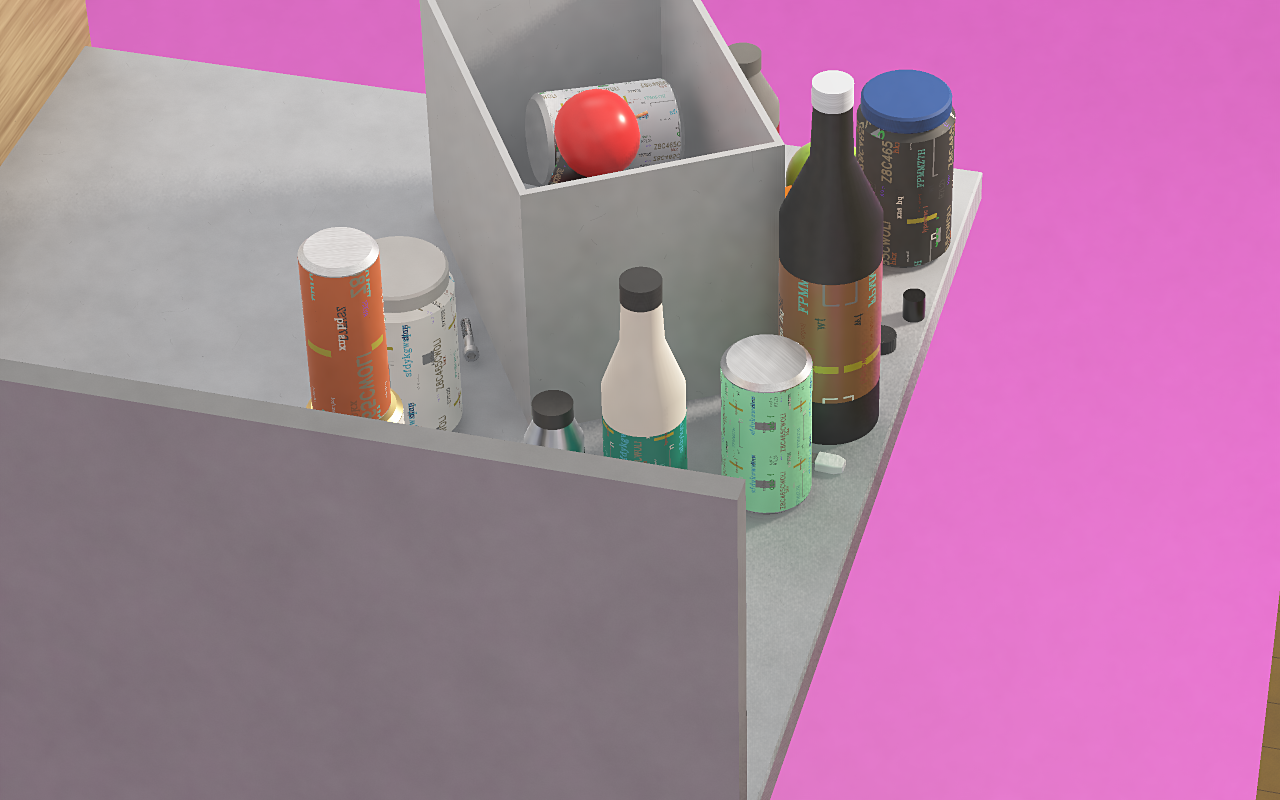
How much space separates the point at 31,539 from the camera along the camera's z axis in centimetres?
240.9

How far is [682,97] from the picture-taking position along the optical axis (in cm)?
296.7

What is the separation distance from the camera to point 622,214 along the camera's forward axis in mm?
2716

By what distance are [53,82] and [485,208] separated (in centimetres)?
54.6

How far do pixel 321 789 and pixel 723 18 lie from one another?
2552mm

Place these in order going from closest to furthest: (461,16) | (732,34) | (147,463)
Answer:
(147,463) → (461,16) → (732,34)

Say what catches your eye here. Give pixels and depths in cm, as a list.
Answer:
- USB stick [828, 463]: 276.7 cm
- bolt [468, 341]: 288.9 cm

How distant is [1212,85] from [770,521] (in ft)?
7.13

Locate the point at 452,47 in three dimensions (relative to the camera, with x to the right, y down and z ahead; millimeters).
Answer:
(-142, -267, 2830)

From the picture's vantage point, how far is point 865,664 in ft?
12.88

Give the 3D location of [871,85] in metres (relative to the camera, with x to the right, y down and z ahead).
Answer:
(0.180, -0.245, 2.911)

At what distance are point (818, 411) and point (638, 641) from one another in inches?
19.72

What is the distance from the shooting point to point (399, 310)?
272.0cm

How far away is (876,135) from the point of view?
2.89 metres

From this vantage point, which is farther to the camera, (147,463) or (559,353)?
(559,353)

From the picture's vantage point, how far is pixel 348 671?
2404 mm

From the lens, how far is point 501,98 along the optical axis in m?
2.99

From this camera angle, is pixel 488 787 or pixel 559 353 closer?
pixel 488 787
